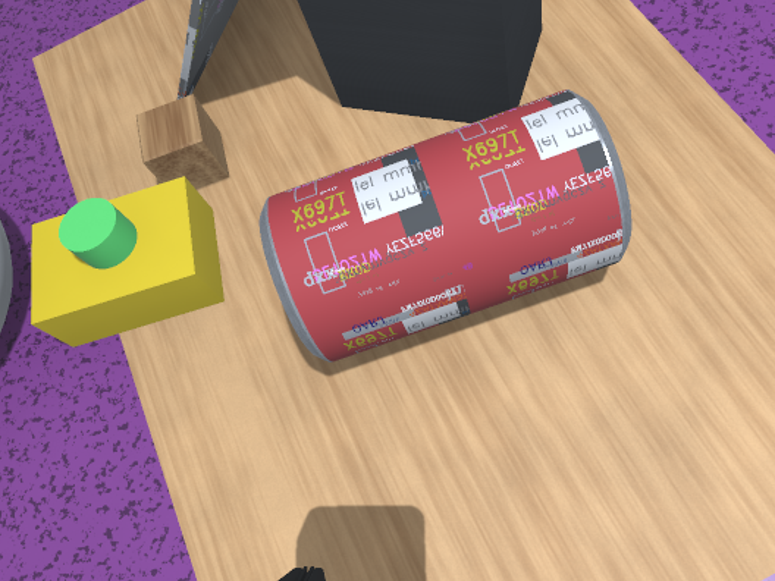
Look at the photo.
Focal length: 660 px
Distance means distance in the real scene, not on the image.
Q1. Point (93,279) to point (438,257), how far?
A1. approximately 6.1 inches

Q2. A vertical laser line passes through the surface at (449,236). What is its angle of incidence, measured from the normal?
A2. approximately 36 degrees

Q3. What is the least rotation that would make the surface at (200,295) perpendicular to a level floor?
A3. approximately 0 degrees

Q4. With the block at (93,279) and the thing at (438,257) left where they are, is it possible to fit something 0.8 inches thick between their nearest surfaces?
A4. yes

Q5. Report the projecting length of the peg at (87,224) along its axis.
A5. approximately 0.6 inches

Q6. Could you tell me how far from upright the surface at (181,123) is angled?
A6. approximately 90 degrees

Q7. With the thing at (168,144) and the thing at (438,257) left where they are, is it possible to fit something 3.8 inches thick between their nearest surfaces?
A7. no

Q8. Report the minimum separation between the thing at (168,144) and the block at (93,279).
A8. approximately 0.5 inches

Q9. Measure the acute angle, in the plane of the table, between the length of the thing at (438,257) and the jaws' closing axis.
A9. approximately 17 degrees

